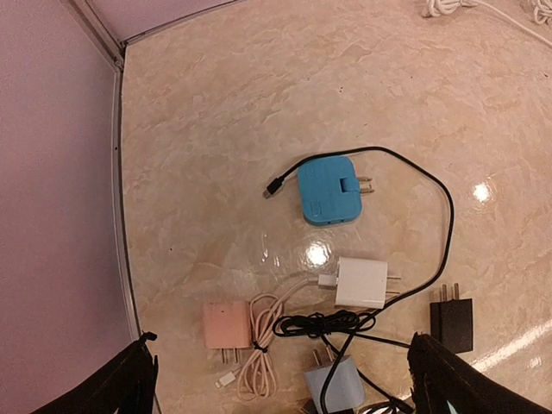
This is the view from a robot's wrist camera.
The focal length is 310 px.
<question>If I crop the image to keep only what lies right of the gripper, will the black plug adapter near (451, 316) still be in the crop?</question>
<answer>yes</answer>
<question>In the camera's image, would moving the black plug adapter straight to the right head it toward the white charger near (360, 279)?</question>
<answer>no</answer>
<question>Reading the photo left to right like a line of English text, do you come to the white charger near (360, 279) before or after the photo's centre?</question>
<answer>after</answer>
